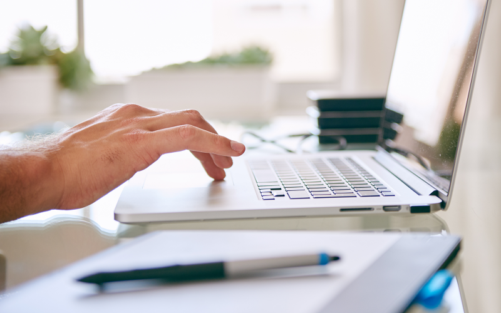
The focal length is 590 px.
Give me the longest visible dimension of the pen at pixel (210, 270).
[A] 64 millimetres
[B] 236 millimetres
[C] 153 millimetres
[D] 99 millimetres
C

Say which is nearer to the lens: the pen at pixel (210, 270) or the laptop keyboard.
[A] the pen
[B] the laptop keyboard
A

